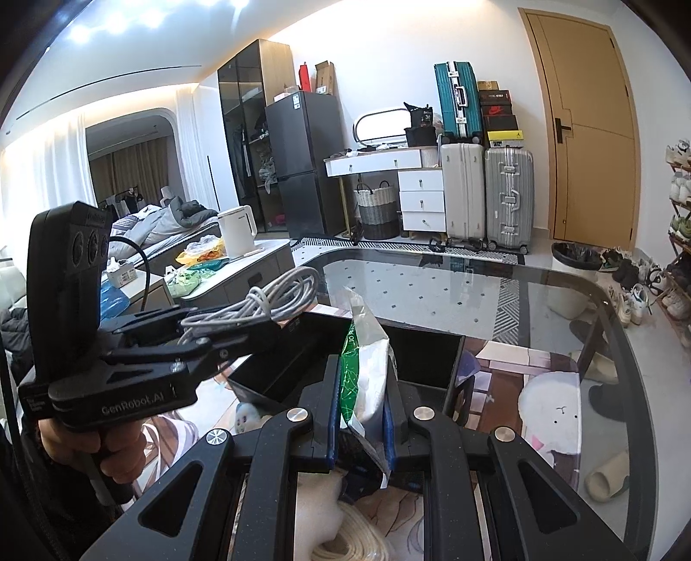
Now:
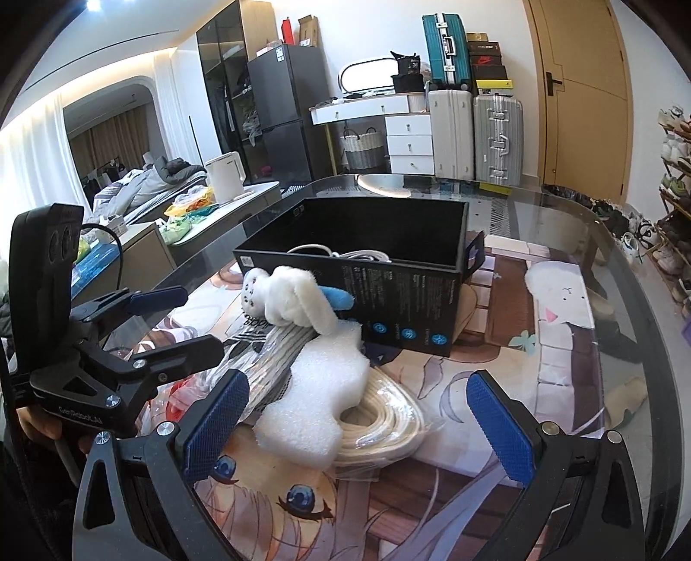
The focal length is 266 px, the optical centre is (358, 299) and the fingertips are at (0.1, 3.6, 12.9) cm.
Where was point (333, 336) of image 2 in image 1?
[315, 486]
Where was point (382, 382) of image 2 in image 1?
[356, 521]
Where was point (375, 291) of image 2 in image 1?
[357, 444]
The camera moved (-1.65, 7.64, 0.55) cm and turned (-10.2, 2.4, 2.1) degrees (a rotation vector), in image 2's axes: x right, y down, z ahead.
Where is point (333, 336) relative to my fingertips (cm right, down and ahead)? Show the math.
Match in image 1: (315, 486)
Lens distortion: too large to triangulate
Depth by eye ≈ 15.2 cm
Right of the camera = (x − centre x) × depth ÷ focal length = (333 − 358) × 15.2 ÷ 266 = -1.4 cm
Down from the camera = (y − centre y) × depth ÷ focal length = (336 − 299) × 15.2 ÷ 266 = 2.1 cm
From the fingertips = (right, down, depth) − fingertips = (-1.4, 2.1, 15.2) − (0.1, 3.6, 12.9) = (-1.5, -1.5, 2.3) cm
Between the fingers? no
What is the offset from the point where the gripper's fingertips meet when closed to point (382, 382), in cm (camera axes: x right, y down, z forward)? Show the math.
Match in image 1: (356, 521)
Lens distortion: too large to triangulate
Depth by eye ≈ 15.2 cm
Right of the camera ≈ 1.4 cm
Down from the camera ≈ 4.9 cm
From the fingertips = (right, down, depth) − fingertips = (1.4, 4.9, 15.2) − (0.1, 3.6, 12.9) = (1.3, 1.3, 2.3) cm
Between the fingers? no
